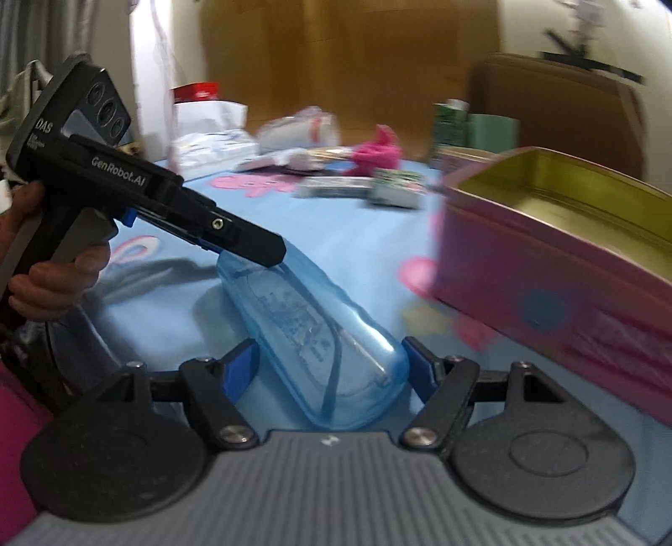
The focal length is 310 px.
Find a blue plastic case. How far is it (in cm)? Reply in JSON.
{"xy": [344, 368], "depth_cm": 11.3}
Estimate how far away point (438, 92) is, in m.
0.512
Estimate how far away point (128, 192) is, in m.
0.112
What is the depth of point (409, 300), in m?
0.188
